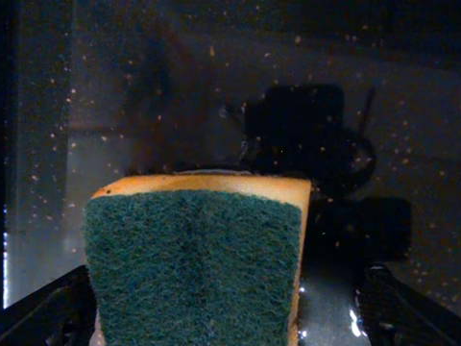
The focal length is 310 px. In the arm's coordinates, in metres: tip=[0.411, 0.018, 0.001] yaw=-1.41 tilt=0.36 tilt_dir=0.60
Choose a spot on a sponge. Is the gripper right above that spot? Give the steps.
Sponge: at (192, 264)
Spot straight below the gripper: (224, 284)
Gap right in the picture ≈ -0.006 m
Gap up in the picture ≈ 0.012 m
Picture right, in the arm's axes = (cos(yaw), sin(yaw)) = (cos(-1.41), sin(-1.41)) = (0.160, -0.987)
Picture up, in the arm's axes = (-sin(yaw), cos(yaw)) = (0.987, 0.160)
Move = gap right * picture right + gap up * picture up = -0.006 * (0.160, -0.987) + 0.012 * (0.987, 0.160) = (0.011, 0.008) m
Goal = tip + move = (0.411, 0.018) + (0.011, 0.008) = (0.422, 0.026) m
Length of the move = sqrt(0.011^2 + 0.008^2) = 0.014 m
Lined up (within 0.02 m)? 0.014 < 0.02, so yes
